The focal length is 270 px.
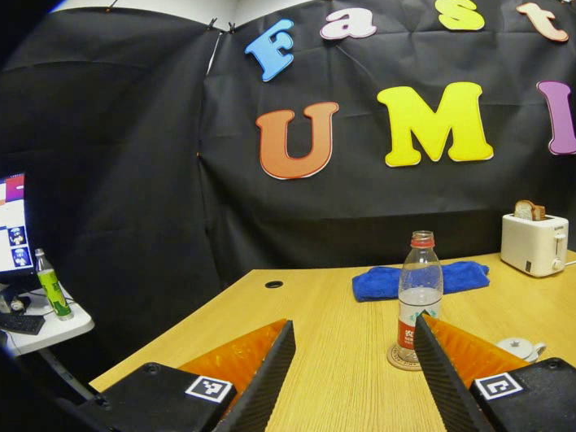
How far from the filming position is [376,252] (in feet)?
2.483

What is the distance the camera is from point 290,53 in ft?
2.848

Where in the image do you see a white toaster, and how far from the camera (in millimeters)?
(535, 243), 399 millimeters

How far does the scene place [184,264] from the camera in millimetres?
812

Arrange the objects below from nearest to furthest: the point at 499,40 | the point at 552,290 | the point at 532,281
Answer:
the point at 552,290
the point at 532,281
the point at 499,40

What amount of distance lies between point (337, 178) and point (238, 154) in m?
0.369

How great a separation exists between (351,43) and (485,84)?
0.524 m

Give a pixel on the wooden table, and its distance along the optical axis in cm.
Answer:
[342, 406], 23.0 cm

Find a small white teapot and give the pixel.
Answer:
[520, 347]

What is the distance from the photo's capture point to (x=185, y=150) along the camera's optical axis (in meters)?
0.864

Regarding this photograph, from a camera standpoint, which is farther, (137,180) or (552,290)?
(137,180)

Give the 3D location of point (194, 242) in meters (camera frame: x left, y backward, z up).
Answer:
(0.326, -0.850, -0.099)

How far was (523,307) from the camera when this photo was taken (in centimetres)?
31.2

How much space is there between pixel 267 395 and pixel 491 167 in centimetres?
83.2

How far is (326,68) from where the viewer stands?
2.658ft

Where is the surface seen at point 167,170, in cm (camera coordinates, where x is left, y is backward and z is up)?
(42.3, -80.6, 16.8)

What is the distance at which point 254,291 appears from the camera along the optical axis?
0.666 m

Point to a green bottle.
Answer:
(54, 283)

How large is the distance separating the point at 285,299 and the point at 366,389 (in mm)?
358

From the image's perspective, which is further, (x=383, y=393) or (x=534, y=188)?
(x=534, y=188)

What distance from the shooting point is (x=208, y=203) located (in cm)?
90.3

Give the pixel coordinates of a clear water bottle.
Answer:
(420, 293)

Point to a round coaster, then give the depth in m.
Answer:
[399, 362], 0.291 m
